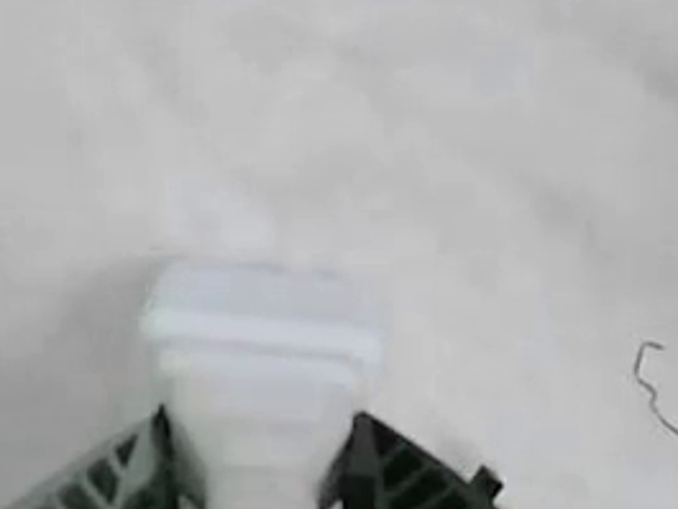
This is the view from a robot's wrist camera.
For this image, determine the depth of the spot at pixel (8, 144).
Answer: about 14.6 cm
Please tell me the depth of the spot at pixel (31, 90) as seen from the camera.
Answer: about 14.5 cm
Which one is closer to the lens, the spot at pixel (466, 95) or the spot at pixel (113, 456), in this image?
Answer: the spot at pixel (113, 456)
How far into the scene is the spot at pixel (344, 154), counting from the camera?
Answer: about 14.7 cm
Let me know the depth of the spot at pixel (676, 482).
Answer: about 16.1 cm
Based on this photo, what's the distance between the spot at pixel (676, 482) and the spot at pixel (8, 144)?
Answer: about 10.0 cm
